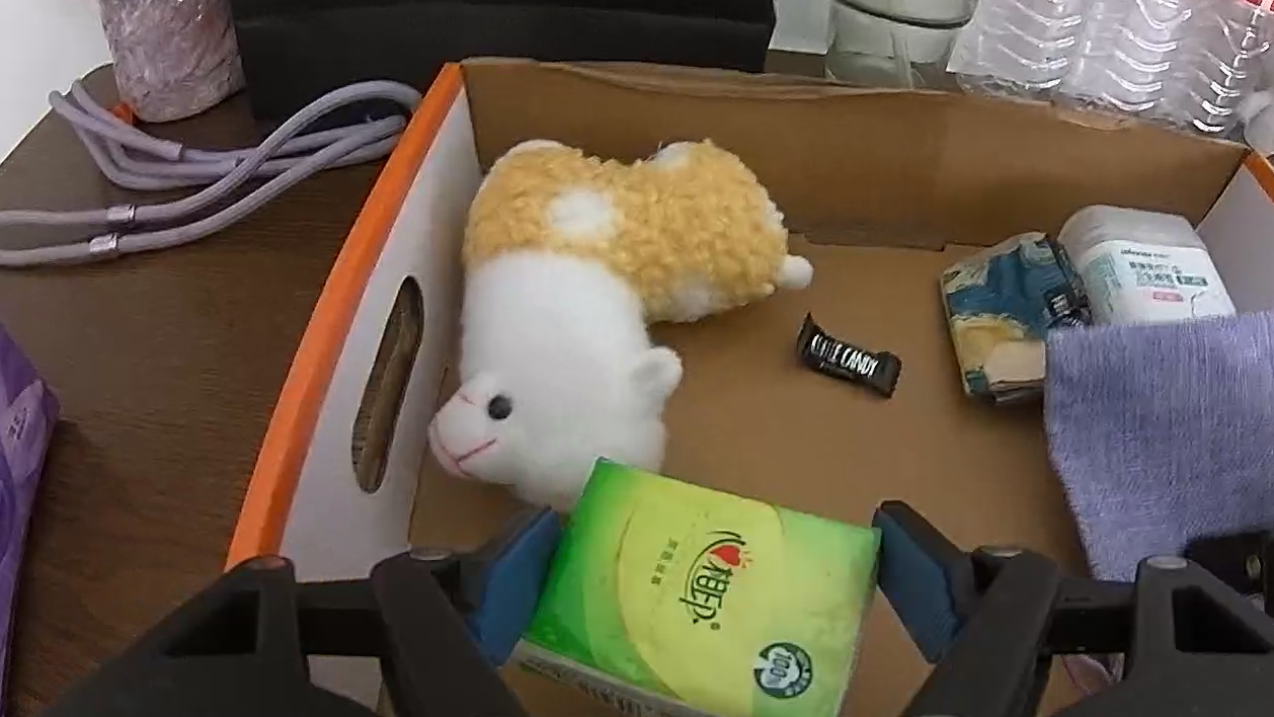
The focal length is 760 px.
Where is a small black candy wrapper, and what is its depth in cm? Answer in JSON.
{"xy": [850, 360], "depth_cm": 25.1}
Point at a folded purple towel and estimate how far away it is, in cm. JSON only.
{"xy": [1169, 433], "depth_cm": 20.6}
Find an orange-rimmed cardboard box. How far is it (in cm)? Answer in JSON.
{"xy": [318, 363], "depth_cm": 15.5}
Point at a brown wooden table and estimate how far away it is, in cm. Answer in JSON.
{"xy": [166, 312], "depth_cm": 25.0}
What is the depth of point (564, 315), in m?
0.20
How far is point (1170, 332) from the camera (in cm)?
21.2
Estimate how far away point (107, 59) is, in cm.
39.5
